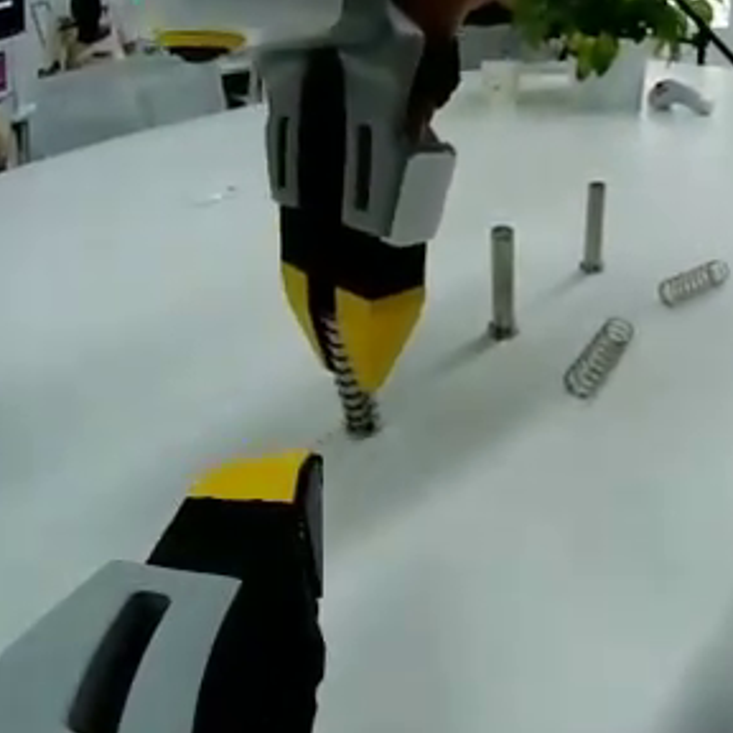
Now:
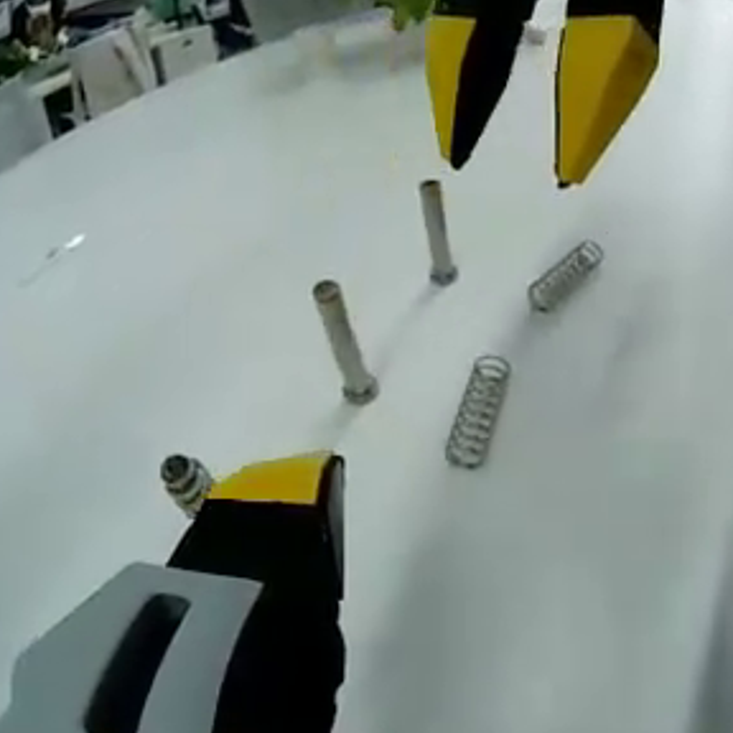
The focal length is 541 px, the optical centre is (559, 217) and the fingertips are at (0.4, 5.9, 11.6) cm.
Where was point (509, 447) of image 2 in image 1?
[617, 391]
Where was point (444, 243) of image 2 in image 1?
[597, 238]
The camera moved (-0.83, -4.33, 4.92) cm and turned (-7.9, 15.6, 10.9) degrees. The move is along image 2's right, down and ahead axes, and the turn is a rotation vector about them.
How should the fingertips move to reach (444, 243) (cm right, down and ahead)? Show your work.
Same point in image 1: (597, 238)
Lens distortion: small
Corrected for the turn = (597, 238) rotated by (7.9, -15.6, -10.9) degrees = (445, 169)
Disparity in y = 169 - 243 = -74 px
Pixels from centre = 169 - 217 = -48 px
Depth = (focal length · move down - pixels from centre · move ahead) / disparity = (541 · (-4.33) - (-48) · 4.92) / (-74) = (-2342.53 - (-236.16)) / (-74) = -2106.37 / (-74) = 28.5 cm
Right of the camera = (x - centre x) · depth / focal length = (444 - 559) · 28.5 / 541 = -6.1 cm
Down from the camera = (y - centre y) · depth / focal length = (243 - 217) · 28.5 / 541 = 1.4 cm
Offset = (right, down, depth) - fingertips = (-6.1, 1.4, 28.5) - (0.4, 5.9, 11.6) = (-6.5, -4.5, 16.9) cm
Between the fingers? no
